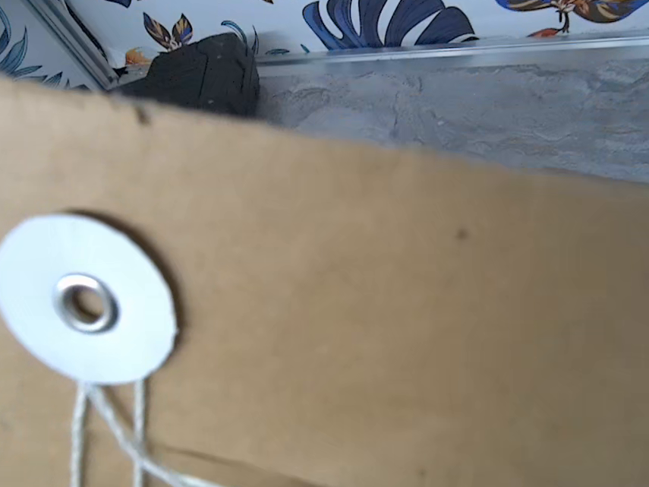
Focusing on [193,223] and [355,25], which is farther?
[355,25]

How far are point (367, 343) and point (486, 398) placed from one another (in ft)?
0.053

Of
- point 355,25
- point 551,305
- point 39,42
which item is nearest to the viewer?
point 551,305

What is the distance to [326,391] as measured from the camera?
6.5 cm

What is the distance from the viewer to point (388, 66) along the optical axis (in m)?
0.614

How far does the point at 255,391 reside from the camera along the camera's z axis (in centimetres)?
6.7

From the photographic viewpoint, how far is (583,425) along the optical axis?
6.3cm

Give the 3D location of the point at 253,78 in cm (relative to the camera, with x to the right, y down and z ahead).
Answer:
(-9.1, -18.7, 63.9)

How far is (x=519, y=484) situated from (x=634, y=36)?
561mm

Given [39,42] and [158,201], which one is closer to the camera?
[158,201]

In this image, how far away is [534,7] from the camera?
55.5cm

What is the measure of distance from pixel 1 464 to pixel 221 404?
46 millimetres

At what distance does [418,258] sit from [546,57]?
553 millimetres

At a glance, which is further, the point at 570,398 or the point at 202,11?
the point at 202,11

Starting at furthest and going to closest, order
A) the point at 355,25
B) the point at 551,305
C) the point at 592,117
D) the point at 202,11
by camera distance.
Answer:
the point at 202,11 > the point at 355,25 > the point at 592,117 > the point at 551,305

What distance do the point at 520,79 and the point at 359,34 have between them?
216mm

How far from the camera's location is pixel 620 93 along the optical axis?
0.487 metres

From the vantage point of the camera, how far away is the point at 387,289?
5.9cm

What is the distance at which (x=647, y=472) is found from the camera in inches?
2.54

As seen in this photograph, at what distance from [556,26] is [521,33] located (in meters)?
0.035

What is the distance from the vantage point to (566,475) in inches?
2.61

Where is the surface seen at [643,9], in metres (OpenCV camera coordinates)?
(0.302, -0.205, 0.522)

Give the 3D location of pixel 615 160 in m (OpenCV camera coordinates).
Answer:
(0.244, -0.063, 0.453)
